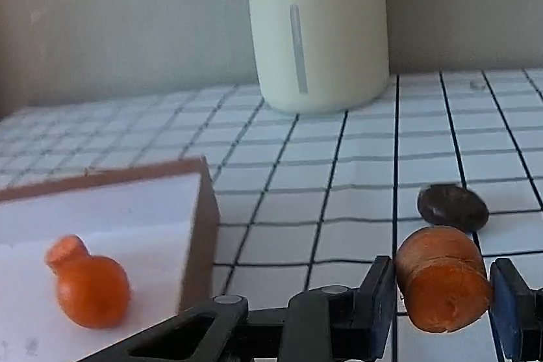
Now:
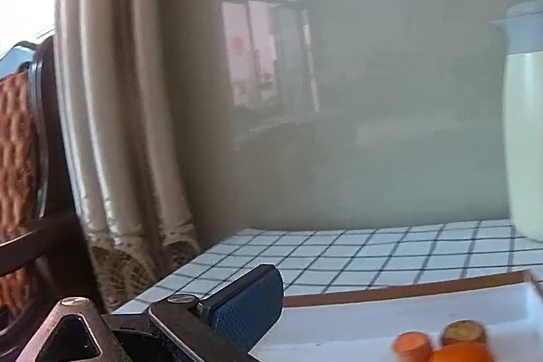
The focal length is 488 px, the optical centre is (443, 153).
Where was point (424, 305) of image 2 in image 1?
[90, 200]
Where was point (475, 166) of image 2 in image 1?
[234, 22]
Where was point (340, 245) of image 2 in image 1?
[90, 120]
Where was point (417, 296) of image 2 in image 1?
[86, 189]
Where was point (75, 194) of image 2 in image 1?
out of view
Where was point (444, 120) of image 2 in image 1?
out of view
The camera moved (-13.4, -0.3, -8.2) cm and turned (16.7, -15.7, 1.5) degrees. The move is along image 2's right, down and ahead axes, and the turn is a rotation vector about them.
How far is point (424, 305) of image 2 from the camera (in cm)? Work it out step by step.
Match in image 1: (90, 200)
Lens distortion: too large to triangulate
Estimated depth ~ 37.1 cm
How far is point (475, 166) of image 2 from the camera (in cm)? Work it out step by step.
Match in image 1: (234, 22)
Lens distortion: too large to triangulate
Estimated depth ~ 65.8 cm
